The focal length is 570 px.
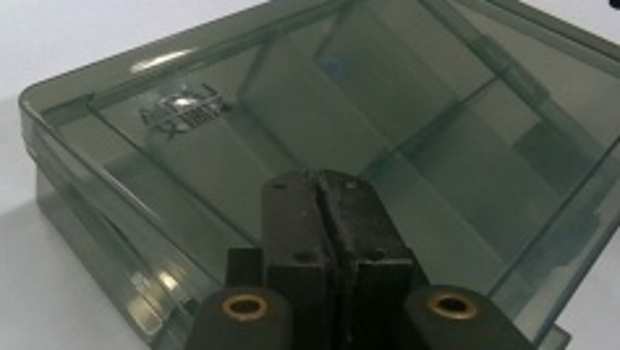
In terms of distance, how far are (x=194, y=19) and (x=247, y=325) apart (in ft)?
0.700

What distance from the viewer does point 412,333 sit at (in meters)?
0.072

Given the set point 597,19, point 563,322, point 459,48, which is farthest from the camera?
point 597,19

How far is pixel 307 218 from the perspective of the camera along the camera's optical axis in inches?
3.67

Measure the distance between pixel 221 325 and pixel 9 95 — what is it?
0.545 feet

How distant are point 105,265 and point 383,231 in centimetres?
10.5

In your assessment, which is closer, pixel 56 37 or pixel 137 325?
pixel 137 325

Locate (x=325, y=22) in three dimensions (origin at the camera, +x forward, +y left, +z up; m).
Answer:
(0.241, -0.006, 0.063)

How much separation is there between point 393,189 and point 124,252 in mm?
98

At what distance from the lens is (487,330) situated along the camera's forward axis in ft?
0.232

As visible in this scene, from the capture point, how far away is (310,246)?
84 mm

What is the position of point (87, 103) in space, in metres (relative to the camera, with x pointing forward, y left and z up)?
(0.163, 0.066, 0.021)

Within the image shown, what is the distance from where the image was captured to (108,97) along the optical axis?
172 mm

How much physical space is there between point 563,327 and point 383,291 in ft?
0.638

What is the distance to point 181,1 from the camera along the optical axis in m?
0.260

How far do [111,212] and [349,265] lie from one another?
3.18 inches

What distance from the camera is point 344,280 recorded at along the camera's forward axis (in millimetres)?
82

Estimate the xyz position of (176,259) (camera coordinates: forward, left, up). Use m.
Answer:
(0.137, 0.033, -0.021)

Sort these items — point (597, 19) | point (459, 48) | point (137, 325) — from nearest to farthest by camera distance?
point (137, 325), point (459, 48), point (597, 19)

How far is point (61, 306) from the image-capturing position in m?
0.162

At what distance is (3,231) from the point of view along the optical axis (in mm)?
167

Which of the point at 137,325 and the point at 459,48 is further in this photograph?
the point at 459,48
